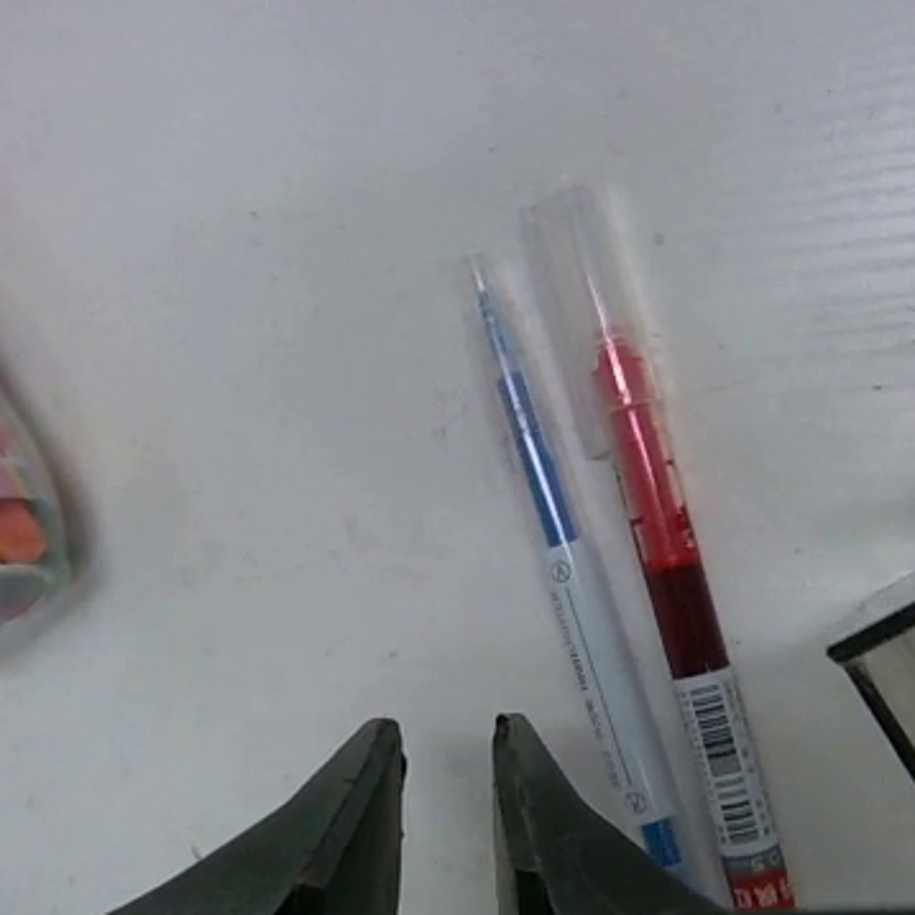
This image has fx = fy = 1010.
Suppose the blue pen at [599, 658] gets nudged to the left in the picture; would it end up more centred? Yes
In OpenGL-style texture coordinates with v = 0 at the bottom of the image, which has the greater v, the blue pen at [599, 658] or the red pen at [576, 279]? The red pen
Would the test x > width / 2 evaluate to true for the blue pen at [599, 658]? Yes
